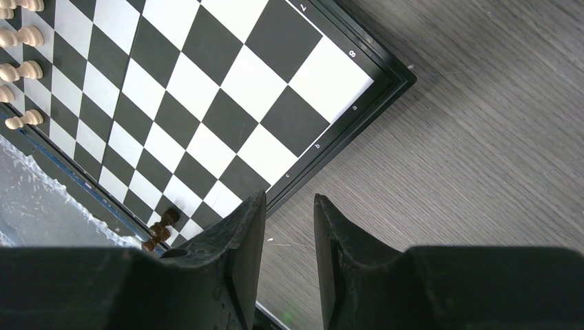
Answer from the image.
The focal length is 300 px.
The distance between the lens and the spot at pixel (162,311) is 43 millimeters.
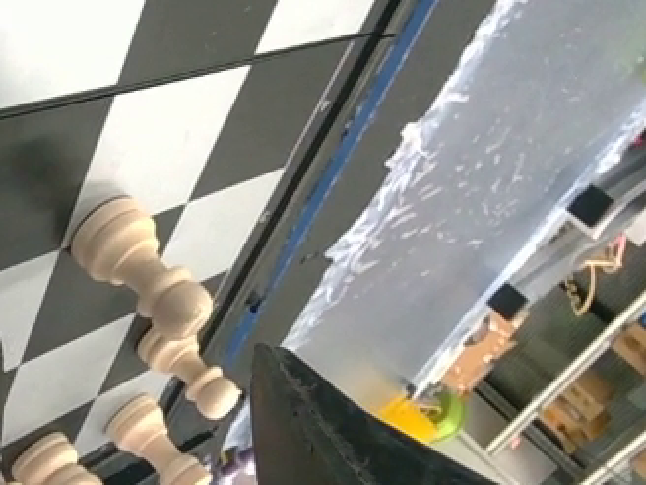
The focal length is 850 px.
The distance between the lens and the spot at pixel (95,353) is 200 millimeters.
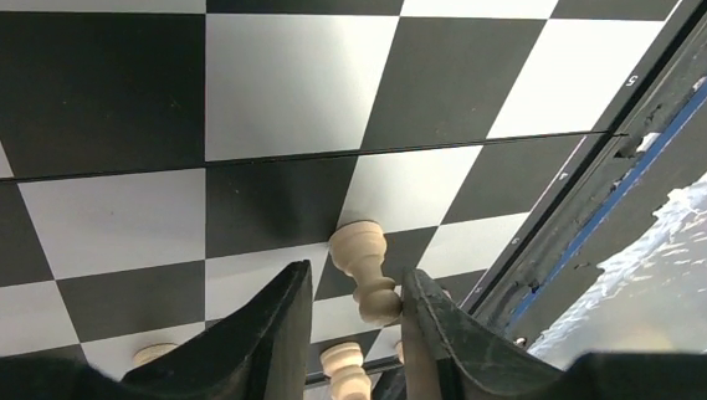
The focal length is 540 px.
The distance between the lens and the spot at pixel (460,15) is 106 millimeters.
